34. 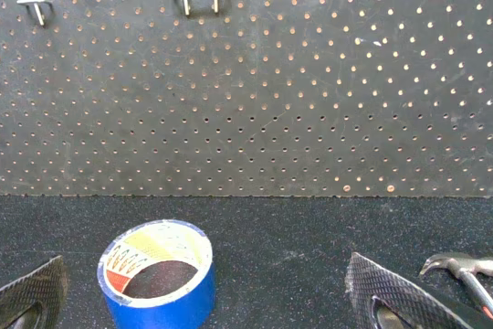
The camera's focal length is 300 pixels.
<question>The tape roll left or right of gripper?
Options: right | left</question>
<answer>left</answer>
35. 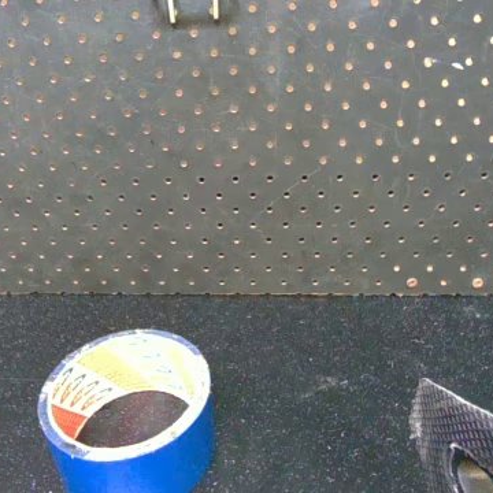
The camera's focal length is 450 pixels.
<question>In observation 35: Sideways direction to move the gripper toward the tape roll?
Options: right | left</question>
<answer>left</answer>
